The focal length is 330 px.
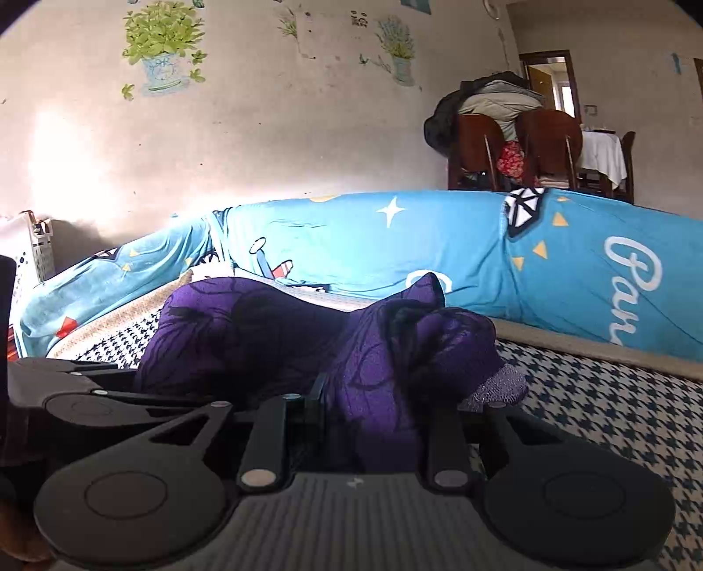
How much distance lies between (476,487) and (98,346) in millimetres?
700

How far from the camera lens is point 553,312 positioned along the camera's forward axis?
360 mm

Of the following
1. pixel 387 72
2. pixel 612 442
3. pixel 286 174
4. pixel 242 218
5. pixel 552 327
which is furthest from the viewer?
pixel 387 72

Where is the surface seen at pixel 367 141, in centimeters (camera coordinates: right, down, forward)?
(6.9, -81.3, 150.0)

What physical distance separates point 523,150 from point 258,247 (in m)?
1.52

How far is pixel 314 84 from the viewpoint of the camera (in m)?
1.24

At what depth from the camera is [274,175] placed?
124.3cm

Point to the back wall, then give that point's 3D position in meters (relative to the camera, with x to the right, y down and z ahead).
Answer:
(263, 131), at (-0.369, -0.696, 1.160)

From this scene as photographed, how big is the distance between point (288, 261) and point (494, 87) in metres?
1.45

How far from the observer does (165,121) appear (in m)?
0.90

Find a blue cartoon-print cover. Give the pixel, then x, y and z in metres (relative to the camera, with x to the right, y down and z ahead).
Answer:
(395,245), at (0.065, -0.090, 0.504)

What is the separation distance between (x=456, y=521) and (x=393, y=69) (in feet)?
6.54

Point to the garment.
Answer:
(307, 343)

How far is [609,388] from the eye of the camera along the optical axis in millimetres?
254

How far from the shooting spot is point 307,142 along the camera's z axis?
1.30 m

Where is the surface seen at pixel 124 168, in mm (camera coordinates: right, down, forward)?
(-795, -464, 851)

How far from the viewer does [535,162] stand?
1.44 meters

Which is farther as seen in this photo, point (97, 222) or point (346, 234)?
point (97, 222)

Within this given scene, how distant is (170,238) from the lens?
68.9cm

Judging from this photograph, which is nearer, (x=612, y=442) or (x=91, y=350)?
(x=612, y=442)
